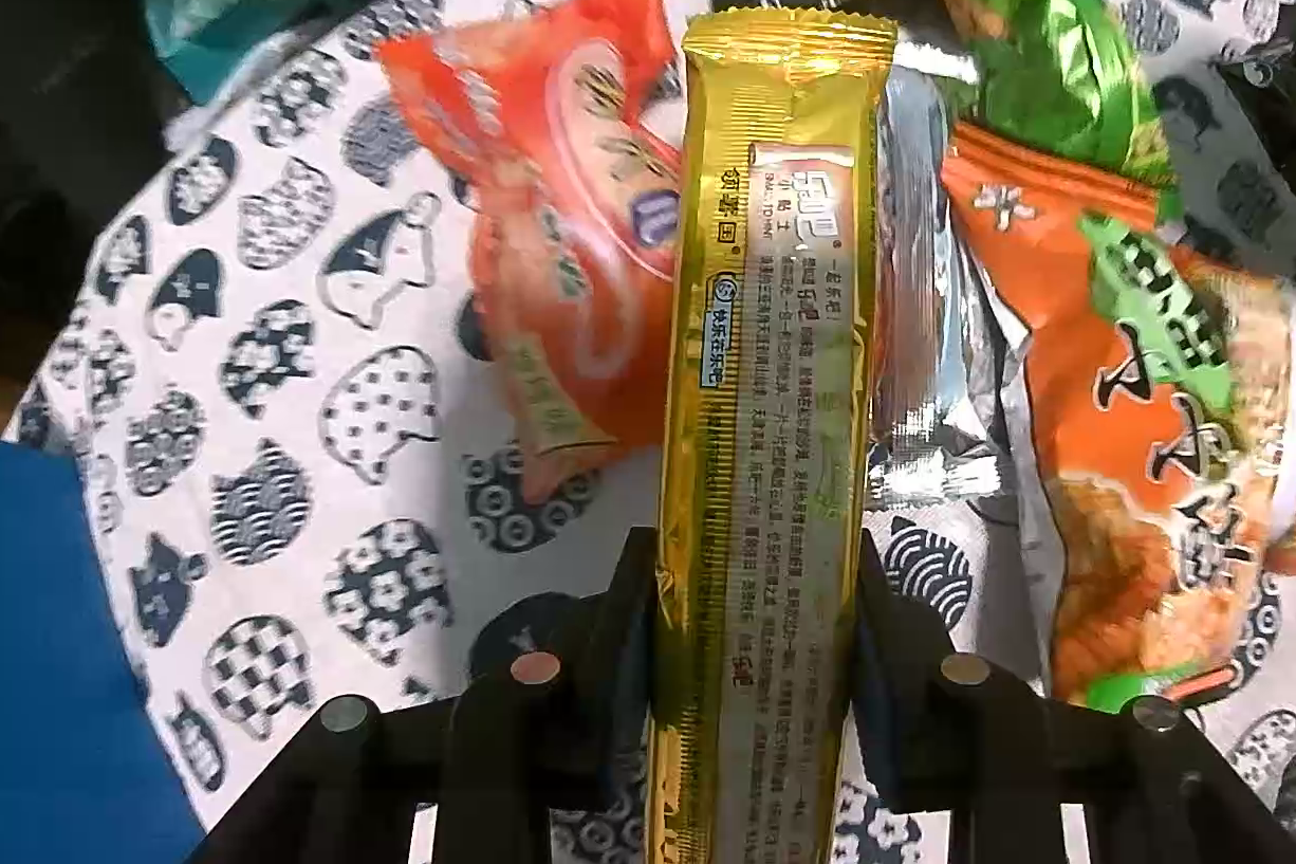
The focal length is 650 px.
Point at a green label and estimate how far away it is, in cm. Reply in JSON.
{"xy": [1158, 314], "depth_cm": 12.9}
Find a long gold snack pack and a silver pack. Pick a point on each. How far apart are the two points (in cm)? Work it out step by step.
Long gold snack pack: at (771, 407), depth ≈ 9.2 cm
Silver pack: at (923, 299), depth ≈ 16.0 cm
Offset in the image plane ≈ 4.8 cm
Depth offset = 16.0 − 9.2 = 6.8 cm
Straight-line distance = √(offset in the image plane² + depth offset²) = √(4.8² + 6.8²) = 8.3 cm
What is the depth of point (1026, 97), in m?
0.165
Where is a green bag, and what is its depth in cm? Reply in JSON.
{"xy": [1053, 44], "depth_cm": 15.3}
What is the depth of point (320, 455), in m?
0.163
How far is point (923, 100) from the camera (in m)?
0.177
